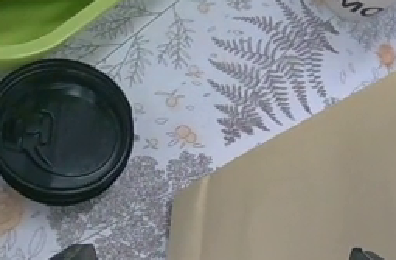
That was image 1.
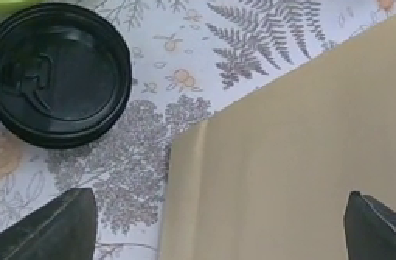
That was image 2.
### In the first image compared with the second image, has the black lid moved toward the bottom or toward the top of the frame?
toward the bottom

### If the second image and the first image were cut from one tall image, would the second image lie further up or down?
down

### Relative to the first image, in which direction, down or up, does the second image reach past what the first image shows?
down

